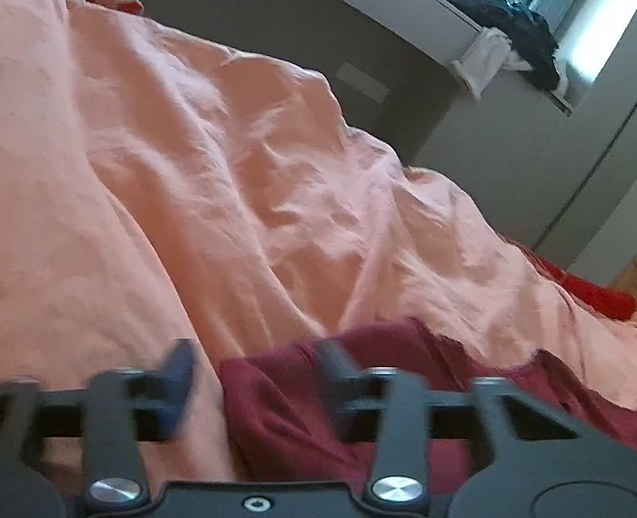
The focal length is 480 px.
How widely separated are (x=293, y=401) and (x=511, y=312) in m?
0.290

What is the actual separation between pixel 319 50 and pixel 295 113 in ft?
5.714

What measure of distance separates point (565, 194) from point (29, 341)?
85.96 inches

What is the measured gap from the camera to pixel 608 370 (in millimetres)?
526

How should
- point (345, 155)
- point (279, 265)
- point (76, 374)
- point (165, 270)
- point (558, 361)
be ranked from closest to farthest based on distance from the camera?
point (76, 374) < point (165, 270) < point (279, 265) < point (558, 361) < point (345, 155)

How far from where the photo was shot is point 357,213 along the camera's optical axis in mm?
412

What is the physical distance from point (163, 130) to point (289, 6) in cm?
184.7

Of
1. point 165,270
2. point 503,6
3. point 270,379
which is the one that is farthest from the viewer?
point 503,6

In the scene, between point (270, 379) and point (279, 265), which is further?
point (279, 265)

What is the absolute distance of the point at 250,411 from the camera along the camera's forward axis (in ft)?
0.628

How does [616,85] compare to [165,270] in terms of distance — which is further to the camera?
[616,85]

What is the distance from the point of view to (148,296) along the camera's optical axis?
7.60 inches

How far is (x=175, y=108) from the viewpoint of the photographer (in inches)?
14.87

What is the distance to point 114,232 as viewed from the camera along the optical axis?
0.674 feet

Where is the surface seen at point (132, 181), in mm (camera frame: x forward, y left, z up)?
(294, 120, 50)

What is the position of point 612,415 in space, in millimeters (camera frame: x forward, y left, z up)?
(417, -310, -164)

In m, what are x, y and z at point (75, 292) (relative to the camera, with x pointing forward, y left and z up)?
(0.154, 0.085, -0.012)

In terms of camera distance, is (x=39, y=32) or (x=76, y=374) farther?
(x=39, y=32)

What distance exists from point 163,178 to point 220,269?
8.1cm

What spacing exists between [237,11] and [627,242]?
79.87 inches

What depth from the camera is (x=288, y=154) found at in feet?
1.435

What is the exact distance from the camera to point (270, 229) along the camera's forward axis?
1.159ft

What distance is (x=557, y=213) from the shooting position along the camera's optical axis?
1979 millimetres
